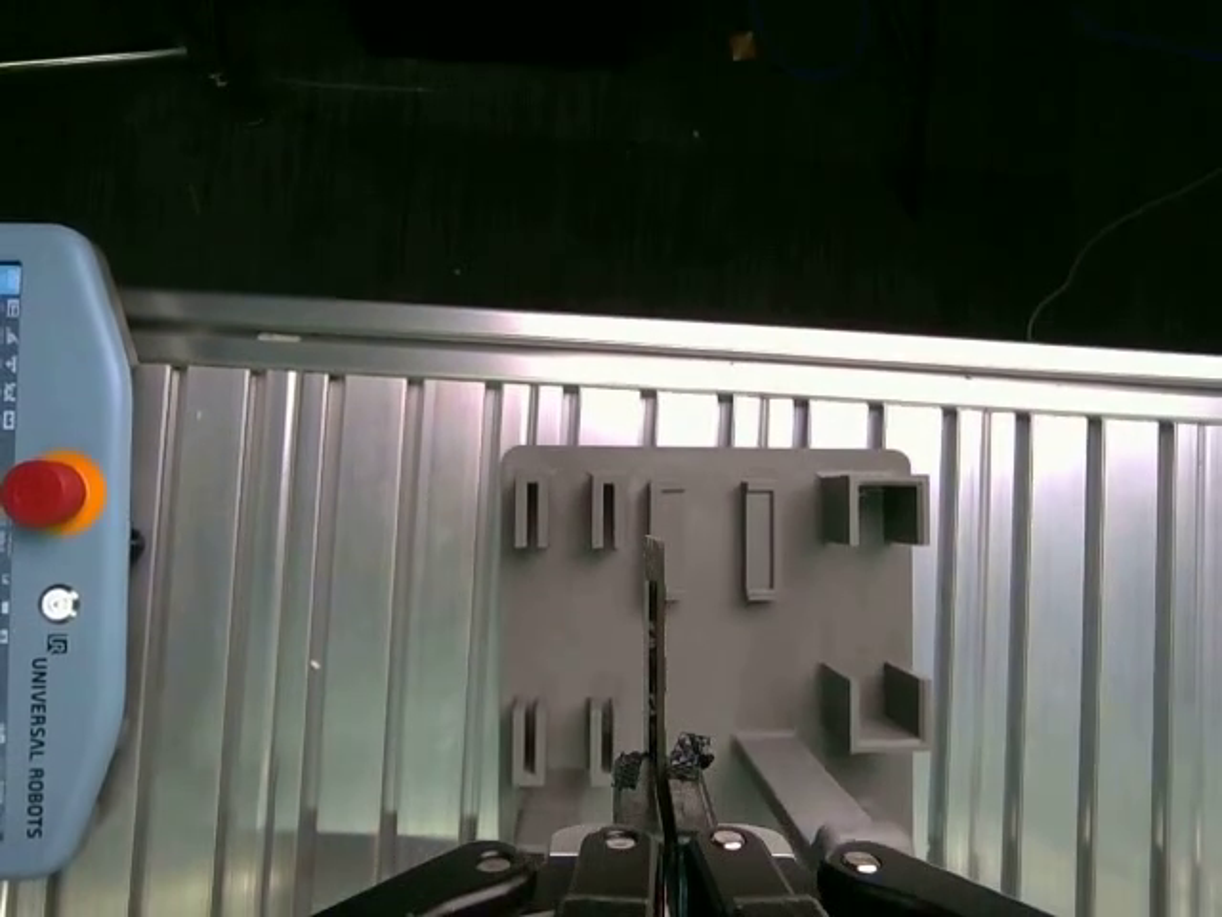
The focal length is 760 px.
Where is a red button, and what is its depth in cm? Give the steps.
Position in the image: (41, 491)
Endpoints: (42, 461), (42, 528)
Span in pixels = 528 − 461 = 67 px
Physical span ≈ 2.8 cm
Depth = focal length × physical span / span in pixels = 760 × 2.8 / 67 = 31.8 cm
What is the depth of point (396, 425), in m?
0.381
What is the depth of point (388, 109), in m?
1.167
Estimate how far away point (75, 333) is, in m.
0.339
